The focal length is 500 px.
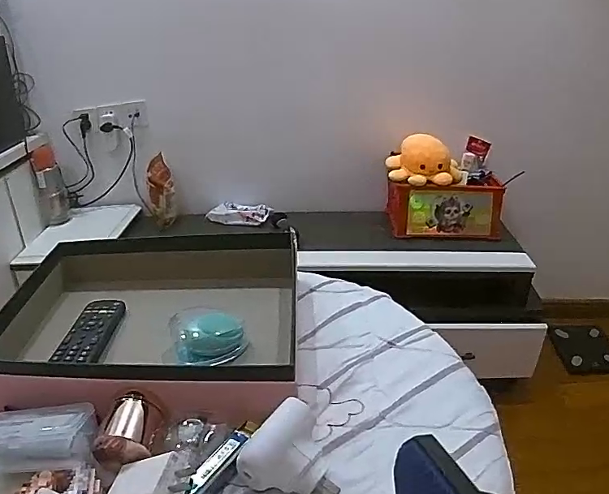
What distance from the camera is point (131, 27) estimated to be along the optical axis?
137.1 cm

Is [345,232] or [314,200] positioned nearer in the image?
[345,232]

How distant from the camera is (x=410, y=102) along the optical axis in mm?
1481

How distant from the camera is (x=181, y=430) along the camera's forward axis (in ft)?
1.109

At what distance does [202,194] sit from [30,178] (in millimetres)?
563

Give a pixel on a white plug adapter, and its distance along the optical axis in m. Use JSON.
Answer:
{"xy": [286, 446], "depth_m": 0.299}

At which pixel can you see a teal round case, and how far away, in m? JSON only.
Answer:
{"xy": [213, 337], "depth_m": 0.425}

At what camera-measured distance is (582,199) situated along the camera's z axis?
62.43 inches

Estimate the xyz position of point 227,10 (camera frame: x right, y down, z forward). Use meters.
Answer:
(-0.192, -0.708, 1.364)

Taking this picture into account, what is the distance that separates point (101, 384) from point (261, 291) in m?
0.234

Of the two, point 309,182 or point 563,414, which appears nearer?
point 563,414

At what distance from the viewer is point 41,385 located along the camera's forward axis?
0.348 meters

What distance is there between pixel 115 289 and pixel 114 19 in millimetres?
1159

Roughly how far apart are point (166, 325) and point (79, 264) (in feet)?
0.518

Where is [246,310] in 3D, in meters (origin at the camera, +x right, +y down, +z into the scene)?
(-0.060, 0.065, 0.513)

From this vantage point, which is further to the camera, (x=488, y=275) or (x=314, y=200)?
(x=314, y=200)

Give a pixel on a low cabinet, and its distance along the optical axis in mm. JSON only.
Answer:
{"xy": [420, 246], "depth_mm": 1372}

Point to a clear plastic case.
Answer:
(38, 430)

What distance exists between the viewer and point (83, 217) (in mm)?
1527

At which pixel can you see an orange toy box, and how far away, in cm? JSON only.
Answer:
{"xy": [444, 209], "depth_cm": 138.3}

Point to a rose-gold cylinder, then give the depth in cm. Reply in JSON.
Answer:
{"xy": [129, 422], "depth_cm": 32.0}

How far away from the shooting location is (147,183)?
1.478 metres

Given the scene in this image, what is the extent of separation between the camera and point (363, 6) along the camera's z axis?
1.362 meters
